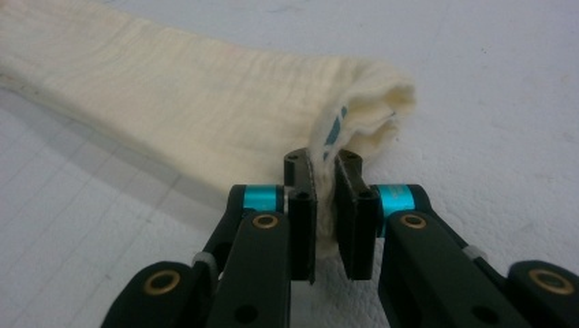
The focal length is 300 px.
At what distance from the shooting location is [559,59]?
0.13 meters

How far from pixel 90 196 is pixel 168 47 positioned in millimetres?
88

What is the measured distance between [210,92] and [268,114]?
3.5 centimetres

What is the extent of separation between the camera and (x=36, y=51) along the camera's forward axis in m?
0.17

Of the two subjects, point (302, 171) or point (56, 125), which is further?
point (56, 125)

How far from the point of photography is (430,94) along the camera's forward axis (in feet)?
0.43

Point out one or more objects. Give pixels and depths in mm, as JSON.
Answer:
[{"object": "cloth", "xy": [205, 103], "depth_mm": 135}]

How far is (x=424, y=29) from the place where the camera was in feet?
0.50

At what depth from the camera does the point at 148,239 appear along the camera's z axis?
11.5 cm

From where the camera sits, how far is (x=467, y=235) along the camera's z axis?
0.10m

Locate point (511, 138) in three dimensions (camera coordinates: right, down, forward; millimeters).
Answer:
(87, -10, 115)

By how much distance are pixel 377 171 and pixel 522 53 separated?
94 mm

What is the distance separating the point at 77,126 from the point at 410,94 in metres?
0.16

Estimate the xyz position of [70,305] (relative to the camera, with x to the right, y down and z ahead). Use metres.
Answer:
(-0.079, 0.051, 0.107)

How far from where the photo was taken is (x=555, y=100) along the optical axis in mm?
120

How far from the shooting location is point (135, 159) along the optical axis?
0.13 metres

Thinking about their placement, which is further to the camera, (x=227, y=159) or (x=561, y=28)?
(x=561, y=28)

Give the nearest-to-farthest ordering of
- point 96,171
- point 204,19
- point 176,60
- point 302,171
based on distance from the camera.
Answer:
point 302,171, point 96,171, point 176,60, point 204,19
